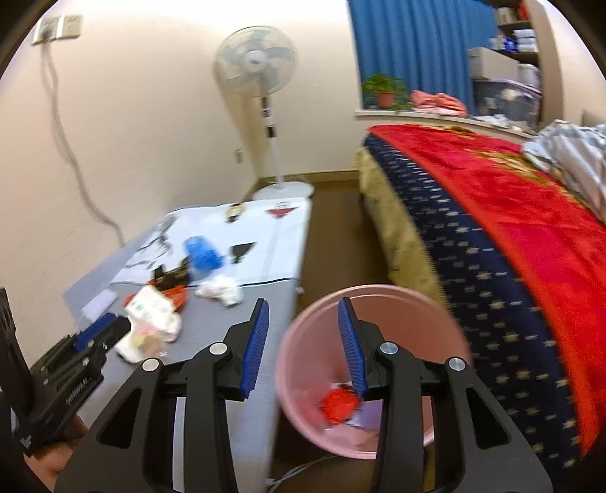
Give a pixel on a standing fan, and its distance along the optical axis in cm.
258,72, 94.2 centimeters

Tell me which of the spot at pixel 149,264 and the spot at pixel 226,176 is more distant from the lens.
spot at pixel 226,176

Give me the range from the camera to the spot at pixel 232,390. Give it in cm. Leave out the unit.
6.0

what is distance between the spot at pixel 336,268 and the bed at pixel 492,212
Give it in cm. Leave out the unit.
72.4

